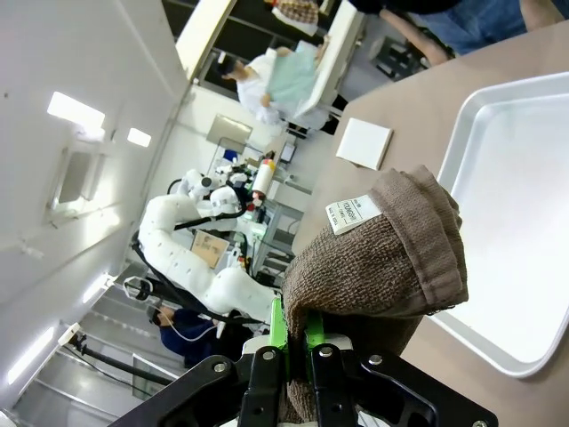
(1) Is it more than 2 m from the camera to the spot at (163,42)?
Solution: Yes.
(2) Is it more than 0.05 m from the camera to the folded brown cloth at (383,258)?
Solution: Yes.
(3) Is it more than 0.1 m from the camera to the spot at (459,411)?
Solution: No.
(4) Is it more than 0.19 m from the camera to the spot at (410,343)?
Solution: Yes.
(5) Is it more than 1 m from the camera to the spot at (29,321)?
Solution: Yes.
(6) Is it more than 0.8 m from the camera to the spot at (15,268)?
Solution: Yes.
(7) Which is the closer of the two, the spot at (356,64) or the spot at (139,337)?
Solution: The spot at (356,64).
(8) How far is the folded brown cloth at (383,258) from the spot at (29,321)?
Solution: 3.38 m.
